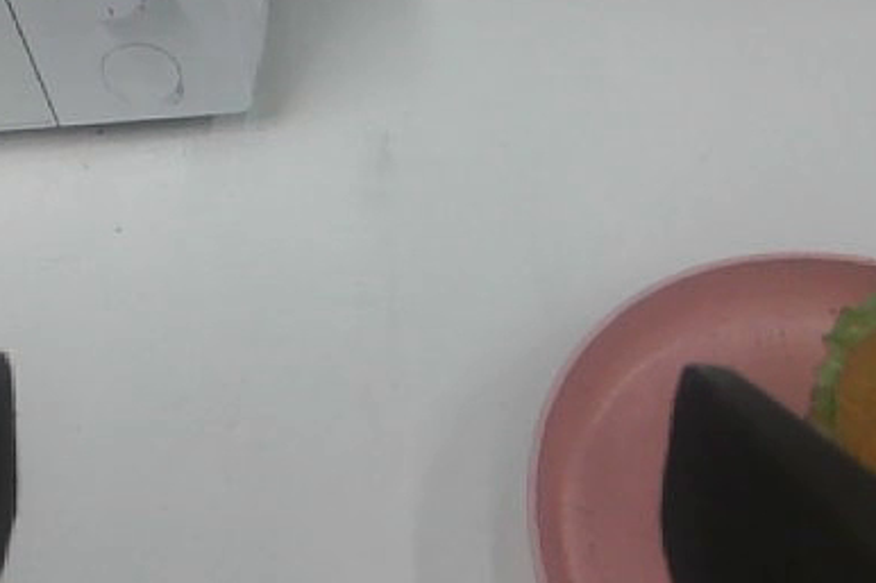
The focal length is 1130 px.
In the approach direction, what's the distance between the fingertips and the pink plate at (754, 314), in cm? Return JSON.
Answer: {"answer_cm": 26.9}
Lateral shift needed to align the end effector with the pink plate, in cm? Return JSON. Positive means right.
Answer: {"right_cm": 15.6}
